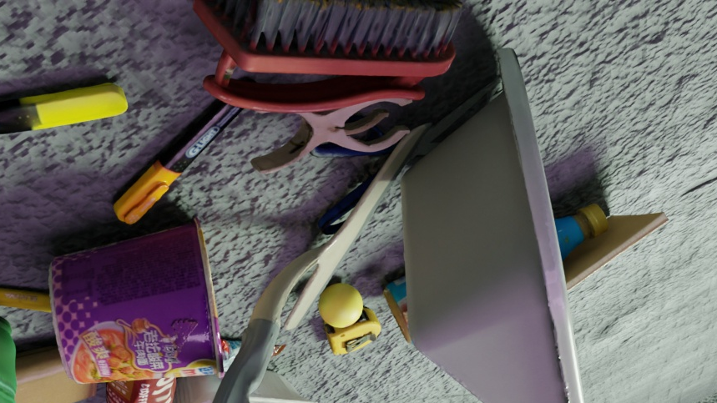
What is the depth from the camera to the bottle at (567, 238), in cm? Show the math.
Edges: (393, 315), (599, 205)
Physical size across the line of sight ≈ 22.3 cm
Size in the image = √((599 − 393)² + (315 − 205)²) = 234 px
Focal length ≈ 770 px
Depth = focal length × physical size ÷ size in the image = 770 × 22.3 ÷ 234 = 73.4 cm
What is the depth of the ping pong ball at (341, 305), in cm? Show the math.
Edges: (318, 306), (364, 306)
Physical size across the line of sight ≈ 4.1 cm
Size in the image = 364 − 318 = 46 px
Depth = focal length × physical size ÷ size in the image = 770 × 4.1 ÷ 46 = 68.6 cm
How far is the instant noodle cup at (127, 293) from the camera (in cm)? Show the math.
Edges: (52, 324), (214, 294)
Physical size across the line of sight ≈ 10.9 cm
Size in the image = √((214 − 52)² + (324 − 294)²) = 165 px
Depth = focal length × physical size ÷ size in the image = 770 × 10.9 ÷ 165 = 50.9 cm
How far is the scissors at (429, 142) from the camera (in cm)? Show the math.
Edges: (318, 231), (495, 79)
Physical size across the line of sight ≈ 16.8 cm
Size in the image = √((495 − 318)² + (231 − 79)²) = 233 px
Depth = focal length × physical size ÷ size in the image = 770 × 16.8 ÷ 233 = 55.5 cm
